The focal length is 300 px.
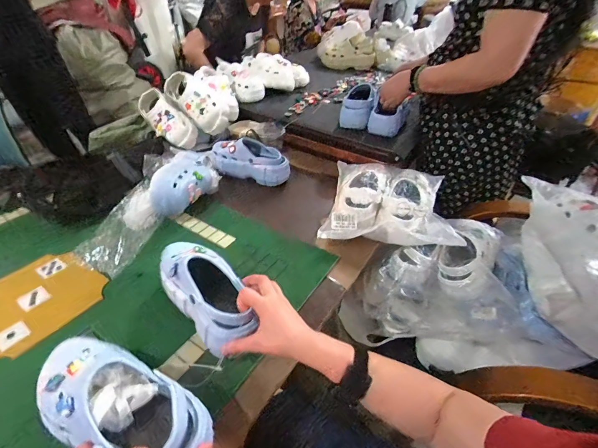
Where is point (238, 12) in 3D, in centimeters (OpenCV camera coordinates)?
(-29.9, -105.1, 150.9)

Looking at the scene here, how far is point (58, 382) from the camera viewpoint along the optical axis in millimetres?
391

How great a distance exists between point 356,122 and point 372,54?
951mm

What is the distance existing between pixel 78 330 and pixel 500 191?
122.3 cm

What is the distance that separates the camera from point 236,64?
1249 mm

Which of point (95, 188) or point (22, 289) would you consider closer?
point (22, 289)

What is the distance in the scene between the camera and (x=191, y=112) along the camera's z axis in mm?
1048

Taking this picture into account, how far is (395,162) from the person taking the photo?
3.192 ft

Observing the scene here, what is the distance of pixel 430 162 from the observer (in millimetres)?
1075

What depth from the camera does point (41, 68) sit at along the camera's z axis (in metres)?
1.768

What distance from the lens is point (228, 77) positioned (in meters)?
1.196

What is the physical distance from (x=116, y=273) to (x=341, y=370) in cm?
50.0

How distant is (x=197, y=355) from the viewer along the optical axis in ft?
1.675

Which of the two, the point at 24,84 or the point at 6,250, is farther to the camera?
the point at 24,84

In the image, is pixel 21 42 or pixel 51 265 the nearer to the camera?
pixel 51 265

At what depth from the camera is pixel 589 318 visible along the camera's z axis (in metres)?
0.578

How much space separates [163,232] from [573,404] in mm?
884

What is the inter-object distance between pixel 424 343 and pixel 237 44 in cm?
161.3

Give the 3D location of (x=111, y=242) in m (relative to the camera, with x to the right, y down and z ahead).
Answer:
(-0.429, 0.043, 0.696)

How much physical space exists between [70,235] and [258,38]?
162.1 cm

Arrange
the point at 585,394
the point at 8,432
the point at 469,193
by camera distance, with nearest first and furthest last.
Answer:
the point at 8,432, the point at 585,394, the point at 469,193

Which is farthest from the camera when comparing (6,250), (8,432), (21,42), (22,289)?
(21,42)

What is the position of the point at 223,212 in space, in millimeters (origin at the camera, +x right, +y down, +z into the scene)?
(-209, -30, 837)
